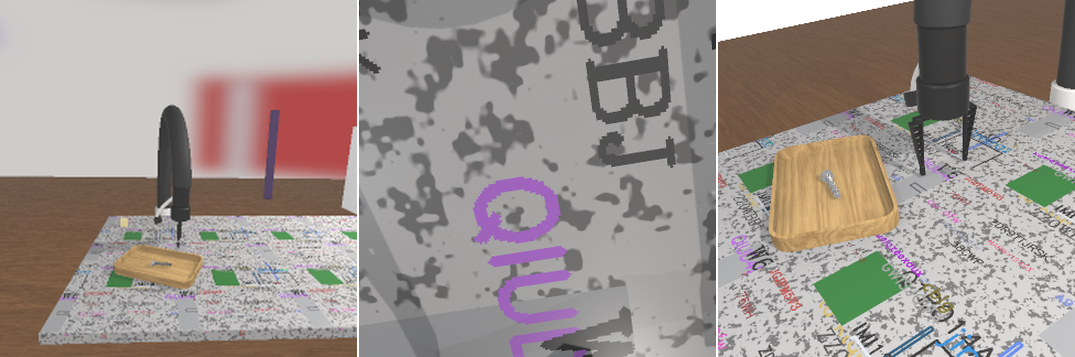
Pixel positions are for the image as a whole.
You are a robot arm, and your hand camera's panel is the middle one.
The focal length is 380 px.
Given pixel (468, 356) and pixel (424, 65), return the one closer to the camera. pixel (424, 65)
Not the pixel distance, the real one: how far is pixel (375, 315) from pixel (468, 356)? Measure in cm. 2.6
Estimate the distance from the camera to pixel (708, 134). Measure in cm. 8.0
